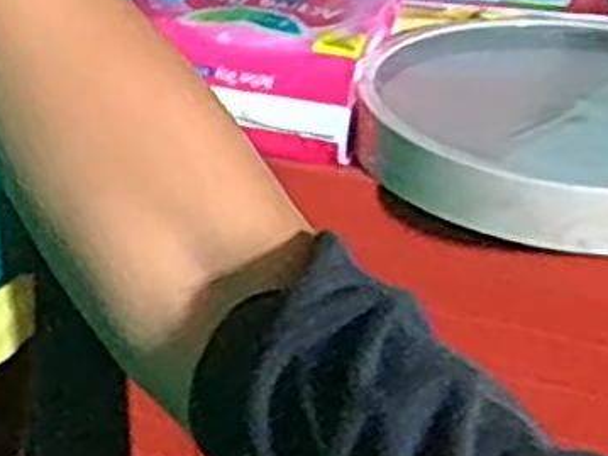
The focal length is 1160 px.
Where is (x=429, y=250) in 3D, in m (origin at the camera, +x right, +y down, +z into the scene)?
(0.081, 0.014, 0.769)

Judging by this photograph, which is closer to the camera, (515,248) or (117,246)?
(117,246)

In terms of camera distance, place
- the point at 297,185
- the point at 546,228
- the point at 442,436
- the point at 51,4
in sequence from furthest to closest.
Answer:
the point at 297,185 → the point at 546,228 → the point at 51,4 → the point at 442,436

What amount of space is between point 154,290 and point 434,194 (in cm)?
39.5

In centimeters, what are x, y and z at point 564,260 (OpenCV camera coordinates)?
(15.8, 1.9, 72.4)

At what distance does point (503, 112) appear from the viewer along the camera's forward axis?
0.809 metres

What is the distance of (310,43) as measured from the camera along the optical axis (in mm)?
748

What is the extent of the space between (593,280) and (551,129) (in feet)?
0.378

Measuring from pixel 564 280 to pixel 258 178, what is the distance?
1.373 ft

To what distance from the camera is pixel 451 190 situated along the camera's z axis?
711 millimetres

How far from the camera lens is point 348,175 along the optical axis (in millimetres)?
759

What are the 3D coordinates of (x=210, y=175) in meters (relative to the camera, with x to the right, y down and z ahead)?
(-0.028, -0.016, 0.353)

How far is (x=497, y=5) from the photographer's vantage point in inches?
36.64

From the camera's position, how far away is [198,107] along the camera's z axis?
1.179ft

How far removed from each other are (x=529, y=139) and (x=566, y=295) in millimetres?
109

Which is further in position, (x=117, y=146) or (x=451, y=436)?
(x=117, y=146)

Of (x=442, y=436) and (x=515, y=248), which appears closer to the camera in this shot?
(x=442, y=436)

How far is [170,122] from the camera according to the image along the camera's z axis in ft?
1.162

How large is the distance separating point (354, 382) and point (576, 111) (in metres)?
0.525

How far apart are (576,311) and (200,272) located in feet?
1.501

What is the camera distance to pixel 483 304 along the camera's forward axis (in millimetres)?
781

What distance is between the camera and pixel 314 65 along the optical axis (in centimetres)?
75.0

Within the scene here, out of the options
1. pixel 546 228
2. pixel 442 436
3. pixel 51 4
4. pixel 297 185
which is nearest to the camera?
pixel 442 436
